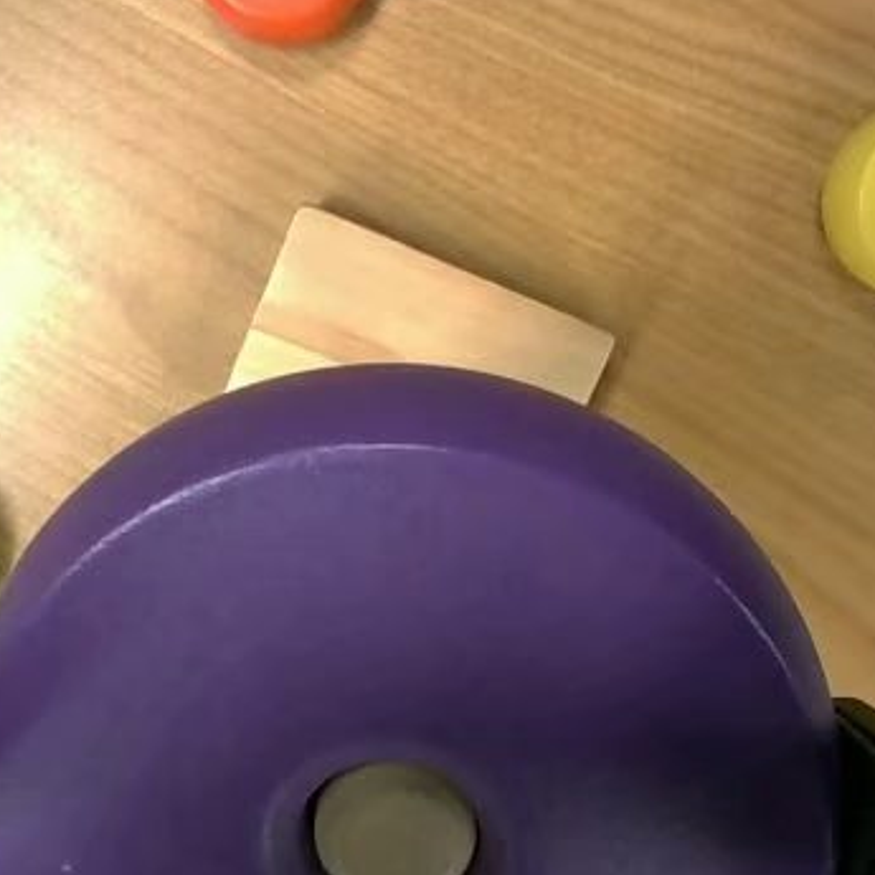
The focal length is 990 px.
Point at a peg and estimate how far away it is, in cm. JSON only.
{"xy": [399, 835], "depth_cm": 7.8}
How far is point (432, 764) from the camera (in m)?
0.077
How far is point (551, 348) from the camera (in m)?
0.242
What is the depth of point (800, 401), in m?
0.264
